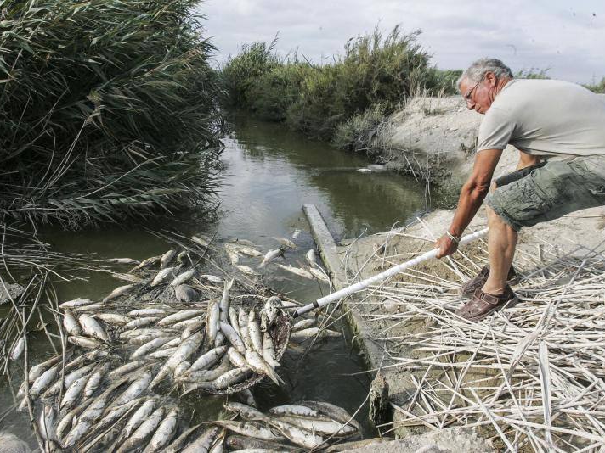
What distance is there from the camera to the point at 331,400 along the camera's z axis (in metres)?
4.00

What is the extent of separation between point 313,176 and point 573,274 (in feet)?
27.6

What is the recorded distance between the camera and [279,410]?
3549mm

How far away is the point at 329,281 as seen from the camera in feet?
18.4

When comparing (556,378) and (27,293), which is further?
(27,293)

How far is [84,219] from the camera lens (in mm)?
7248

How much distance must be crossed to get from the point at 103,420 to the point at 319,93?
15.6 m

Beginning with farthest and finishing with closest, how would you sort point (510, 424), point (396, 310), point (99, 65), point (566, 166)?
point (99, 65), point (396, 310), point (566, 166), point (510, 424)

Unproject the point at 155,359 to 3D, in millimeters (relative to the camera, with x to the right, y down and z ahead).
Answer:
(-1339, 1207, 4075)

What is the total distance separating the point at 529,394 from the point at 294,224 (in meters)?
5.47

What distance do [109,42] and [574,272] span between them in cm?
680

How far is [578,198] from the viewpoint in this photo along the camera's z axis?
372cm

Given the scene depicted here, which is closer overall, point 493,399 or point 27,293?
point 493,399

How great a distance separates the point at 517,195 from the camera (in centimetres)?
372

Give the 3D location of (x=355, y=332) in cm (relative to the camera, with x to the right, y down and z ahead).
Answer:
(56, 112, 480)

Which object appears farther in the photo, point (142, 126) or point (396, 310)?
point (142, 126)

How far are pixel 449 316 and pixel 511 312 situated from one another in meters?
0.54

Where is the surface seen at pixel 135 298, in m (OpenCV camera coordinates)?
(-1.96, 0.84, 5.25)

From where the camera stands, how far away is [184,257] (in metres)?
6.40

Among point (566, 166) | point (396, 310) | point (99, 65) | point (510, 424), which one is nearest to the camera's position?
point (510, 424)

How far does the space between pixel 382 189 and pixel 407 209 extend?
1724mm

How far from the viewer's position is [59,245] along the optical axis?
6563 mm

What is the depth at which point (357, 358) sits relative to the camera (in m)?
4.58
